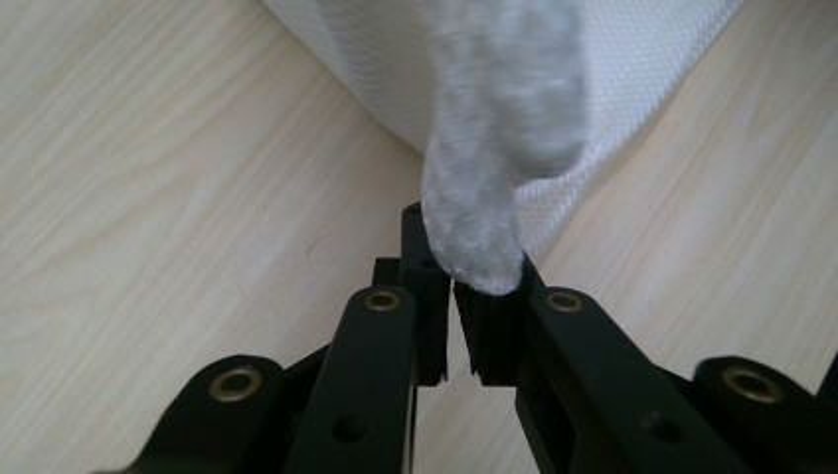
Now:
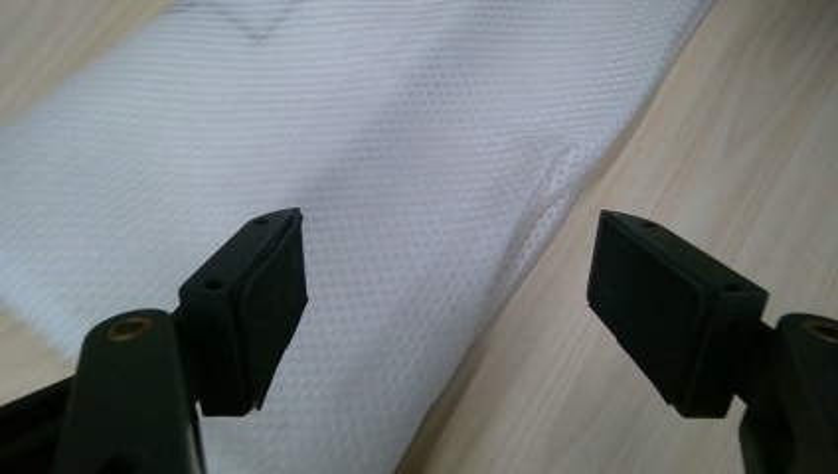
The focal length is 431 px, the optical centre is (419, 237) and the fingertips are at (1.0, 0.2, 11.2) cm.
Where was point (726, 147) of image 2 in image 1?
[750, 127]
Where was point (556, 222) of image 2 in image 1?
[569, 211]
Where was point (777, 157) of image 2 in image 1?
[801, 139]
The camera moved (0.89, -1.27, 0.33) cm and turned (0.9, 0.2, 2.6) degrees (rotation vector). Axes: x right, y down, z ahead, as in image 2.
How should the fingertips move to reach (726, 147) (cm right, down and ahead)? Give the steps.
Same point in image 1: (750, 127)
Lens distortion: small
Without the rotation = (750, 127) rotated by (-0.9, -0.2, -2.6) degrees = (741, 120)
Shift in y = 120 - 147 = -27 px
Pixels from centre = 120 - 237 = -117 px
Depth = (focal length * move down - pixels from centre * move ahead) / shift = (431 * (-1.27) - (-117) * 0.33) / (-27) = (-547.37 - (-38.61)) / (-27) = -508.76 / (-27) = 18.8 cm
Right of the camera ~ 13.6 cm
Down from the camera ~ -4.0 cm
From the fingertips = (right, down, depth) - fingertips = (13.6, -4.0, 18.8) - (1.0, 0.2, 11.2) = (12.6, -4.2, 7.6) cm
If I closed now, would that point be between the fingertips? no
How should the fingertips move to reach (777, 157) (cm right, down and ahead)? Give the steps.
Same point in image 1: (801, 139)
Lens distortion: small
Without the rotation = (801, 139) rotated by (-0.9, -0.2, -2.6) degrees = (792, 129)
Shift in y = 129 - 157 = -28 px
Pixels from centre = 129 - 237 = -108 px
Depth = (focal length * move down - pixels from centre * move ahead) / shift = (431 * (-1.27) - (-108) * 0.33) / (-28) = (-547.37 - (-35.64)) / (-28) = -511.73 / (-28) = 18.3 cm
Right of the camera ~ 15.4 cm
Down from the camera ~ -3.4 cm
From the fingertips = (right, down, depth) - fingertips = (15.4, -3.4, 18.3) - (1.0, 0.2, 11.2) = (14.4, -3.6, 7.1) cm
If I closed now, would that point be between the fingertips? no
